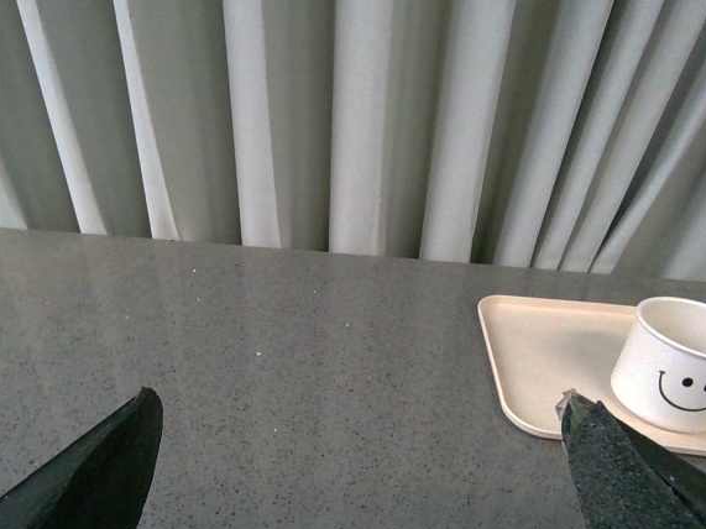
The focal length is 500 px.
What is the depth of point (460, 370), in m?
0.495
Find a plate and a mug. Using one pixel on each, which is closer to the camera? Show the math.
Plate: pixel (535, 360), depth ≈ 51.0 cm
Mug: pixel (668, 365), depth ≈ 40.0 cm
Comparison: 40.0 < 51.0
Closer: mug
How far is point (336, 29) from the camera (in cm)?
56.4
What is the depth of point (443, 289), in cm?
63.5
